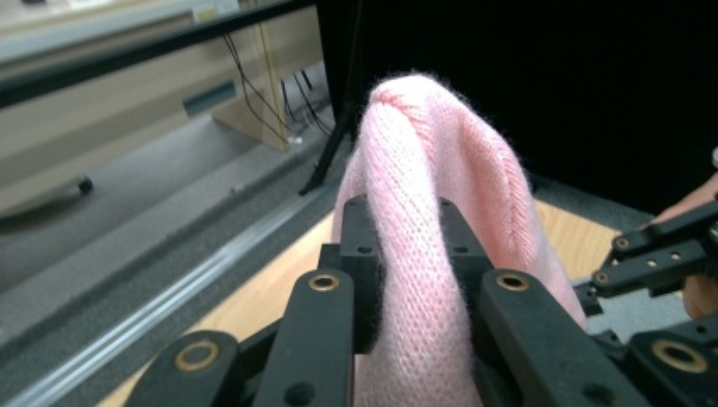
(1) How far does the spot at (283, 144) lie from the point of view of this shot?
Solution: 1.72 meters
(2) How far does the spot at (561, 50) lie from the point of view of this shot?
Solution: 1.05 meters
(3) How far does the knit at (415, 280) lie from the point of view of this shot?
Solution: 0.08 meters
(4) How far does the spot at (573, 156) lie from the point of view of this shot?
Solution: 1.22 meters
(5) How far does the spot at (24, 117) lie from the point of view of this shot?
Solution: 0.96 meters
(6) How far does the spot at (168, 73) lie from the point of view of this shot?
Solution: 1.19 meters
